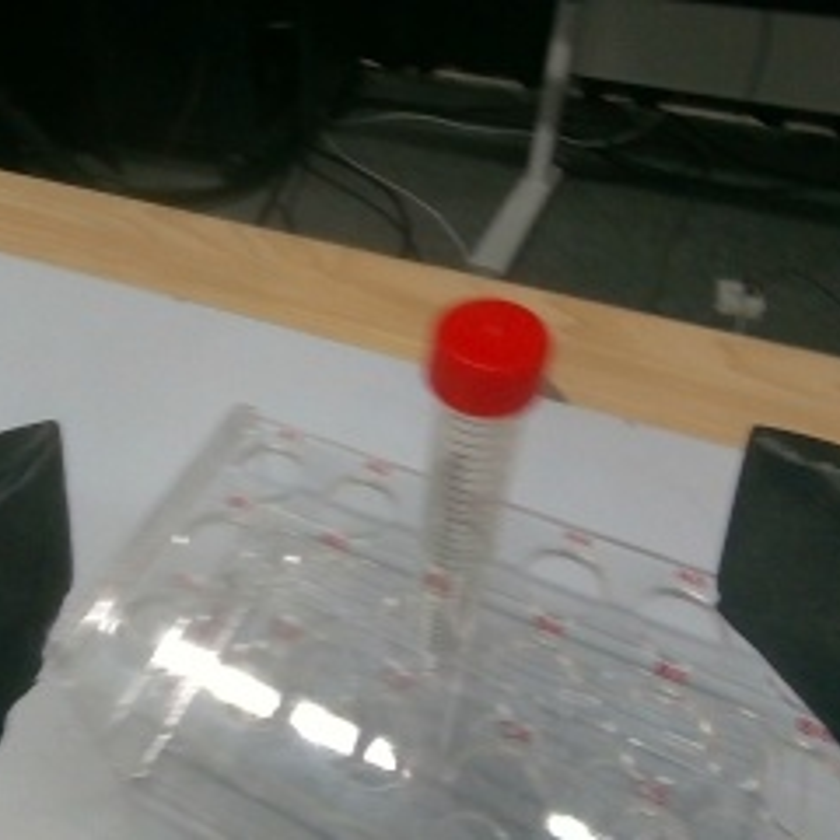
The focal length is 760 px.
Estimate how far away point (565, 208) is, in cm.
156.0
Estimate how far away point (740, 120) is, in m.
1.784
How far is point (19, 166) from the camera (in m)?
1.496
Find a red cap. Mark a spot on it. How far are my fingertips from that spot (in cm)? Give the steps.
Where the fingertips would meet: at (377, 463), depth ≈ 11.2 cm
Red cap: at (491, 344), depth ≈ 12.8 cm
Forward = object depth − fingertip depth = 12.8 − 11.2 = 1.6 cm
Right of the fingertips ≈ 2.0 cm
Down from the fingertips ≈ -1.9 cm
Total distance = √(forward² + right² + down²) = √(1.6² + 2.0² + (-1.9)²) = 3.2 cm
